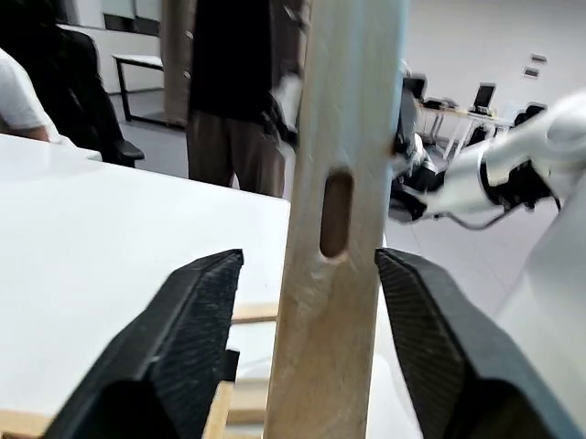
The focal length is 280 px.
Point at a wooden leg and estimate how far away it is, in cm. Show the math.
Position in the image: (324, 342)
Endpoints: (290, 214), (384, 224)
Apparent size = sqrt((384 - 290)^2 + (224 - 214)^2) = 95 px
Actual size: about 3.8 cm
Distance from the camera = focal length * actual size / apparent size = 280 * 3.8 / 95 = 11.2 cm
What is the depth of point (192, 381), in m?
0.063
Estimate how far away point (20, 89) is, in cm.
78.7
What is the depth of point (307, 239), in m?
0.109
